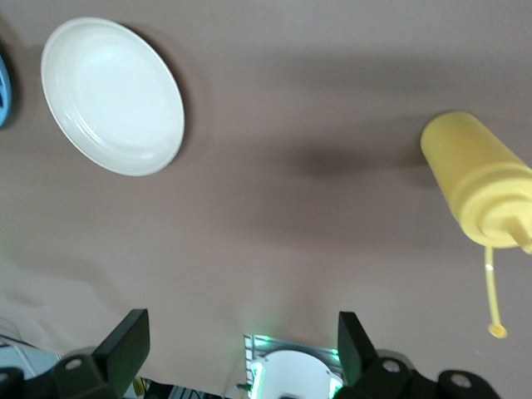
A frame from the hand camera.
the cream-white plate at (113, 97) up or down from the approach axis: Up
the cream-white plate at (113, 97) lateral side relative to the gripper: Left
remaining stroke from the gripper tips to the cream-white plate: 0.29 meters
